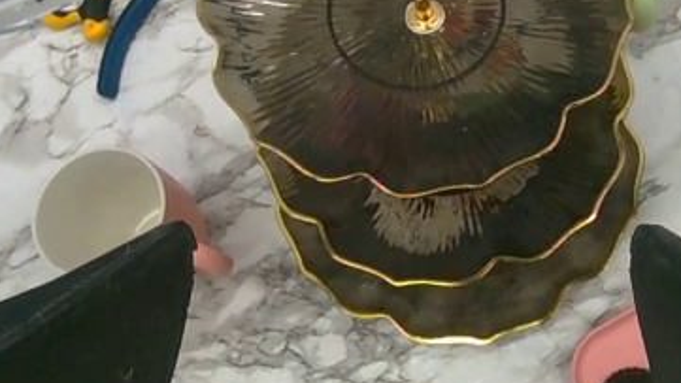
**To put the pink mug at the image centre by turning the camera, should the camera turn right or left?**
left

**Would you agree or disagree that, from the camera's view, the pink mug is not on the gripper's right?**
agree

